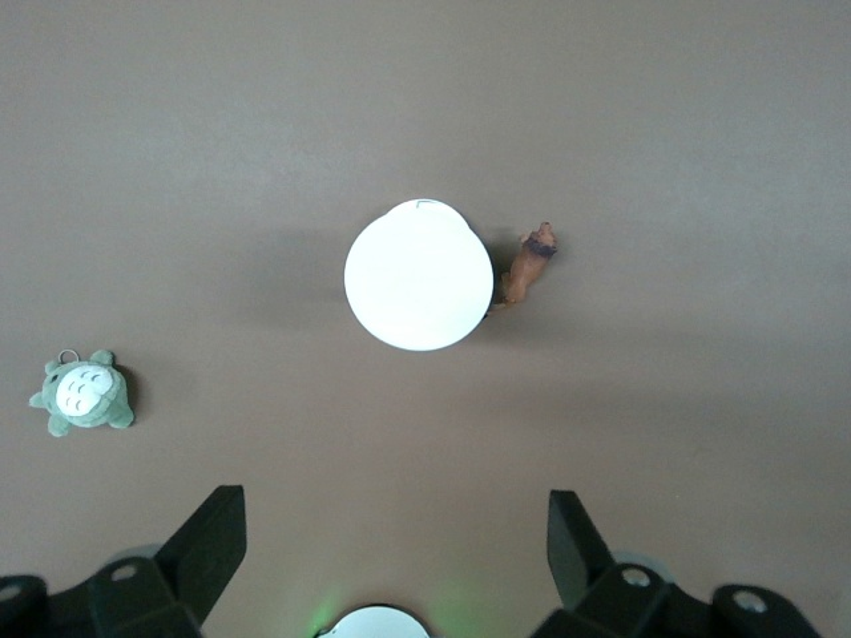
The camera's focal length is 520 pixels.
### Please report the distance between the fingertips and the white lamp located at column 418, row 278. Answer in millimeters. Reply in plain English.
The distance separating the white lamp located at column 418, row 278 from the fingertips is 259 millimeters.

